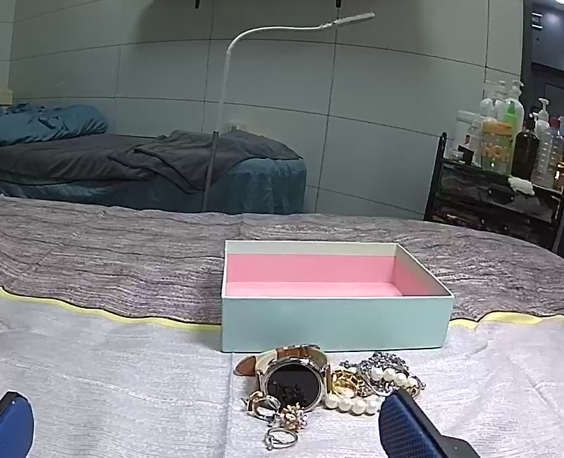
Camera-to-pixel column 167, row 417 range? 0.244 meters
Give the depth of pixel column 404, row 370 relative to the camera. 0.313 meters
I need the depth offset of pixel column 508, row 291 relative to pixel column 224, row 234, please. -0.114 meters
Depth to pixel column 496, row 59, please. 1.361 meters
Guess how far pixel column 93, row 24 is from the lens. 2.102 meters
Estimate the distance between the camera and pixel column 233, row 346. 0.333 meters
